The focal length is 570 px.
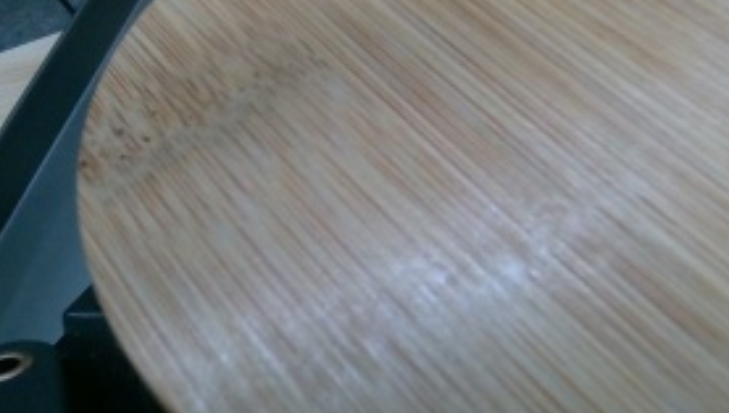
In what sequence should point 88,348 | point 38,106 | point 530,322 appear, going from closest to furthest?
point 530,322 < point 88,348 < point 38,106

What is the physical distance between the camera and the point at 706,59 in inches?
2.78

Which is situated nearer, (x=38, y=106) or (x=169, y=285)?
(x=169, y=285)

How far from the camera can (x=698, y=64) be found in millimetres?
70

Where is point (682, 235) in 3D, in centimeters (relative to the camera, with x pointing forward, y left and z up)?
(6.2, -3.4, -0.3)

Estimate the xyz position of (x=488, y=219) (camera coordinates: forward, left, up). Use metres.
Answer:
(0.064, -0.014, -0.001)

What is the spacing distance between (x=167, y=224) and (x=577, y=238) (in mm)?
47

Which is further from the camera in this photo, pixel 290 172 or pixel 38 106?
pixel 38 106

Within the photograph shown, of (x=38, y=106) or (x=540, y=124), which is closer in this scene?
(x=540, y=124)

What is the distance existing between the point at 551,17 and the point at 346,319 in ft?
0.155

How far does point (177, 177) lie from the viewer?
70 mm

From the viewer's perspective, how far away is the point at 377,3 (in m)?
0.078

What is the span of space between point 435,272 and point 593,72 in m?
0.032

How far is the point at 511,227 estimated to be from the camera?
2.52 inches

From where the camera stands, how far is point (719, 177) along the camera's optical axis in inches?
2.53

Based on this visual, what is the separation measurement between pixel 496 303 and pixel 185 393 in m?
0.034

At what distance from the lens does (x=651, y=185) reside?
0.064 metres

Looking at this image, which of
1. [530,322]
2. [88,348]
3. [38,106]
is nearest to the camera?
[530,322]

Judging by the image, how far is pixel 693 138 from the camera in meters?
0.066

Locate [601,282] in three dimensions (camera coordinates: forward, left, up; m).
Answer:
(0.061, -0.025, -0.008)

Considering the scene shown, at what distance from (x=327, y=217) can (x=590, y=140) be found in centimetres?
3.2

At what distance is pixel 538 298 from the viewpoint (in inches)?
2.39
